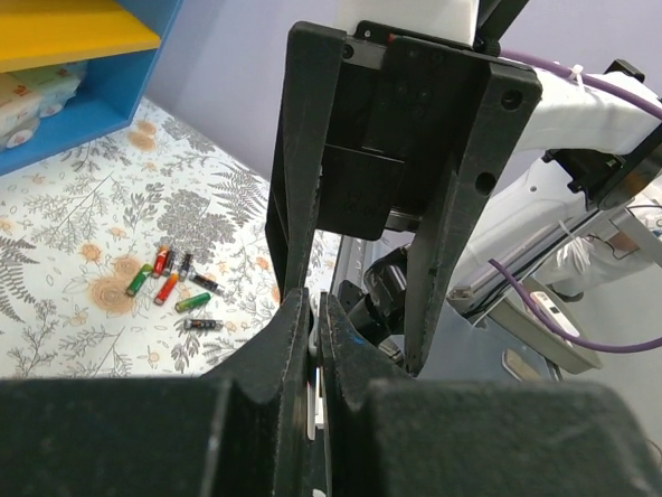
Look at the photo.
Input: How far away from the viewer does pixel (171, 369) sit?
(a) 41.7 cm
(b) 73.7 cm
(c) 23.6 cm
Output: a
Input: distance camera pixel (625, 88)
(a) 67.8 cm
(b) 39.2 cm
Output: b
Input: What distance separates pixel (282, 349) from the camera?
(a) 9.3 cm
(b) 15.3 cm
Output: a
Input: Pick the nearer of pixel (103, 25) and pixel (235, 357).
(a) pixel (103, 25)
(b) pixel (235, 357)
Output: b
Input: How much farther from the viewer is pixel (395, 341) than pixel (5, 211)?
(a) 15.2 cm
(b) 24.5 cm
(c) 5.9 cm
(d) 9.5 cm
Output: b
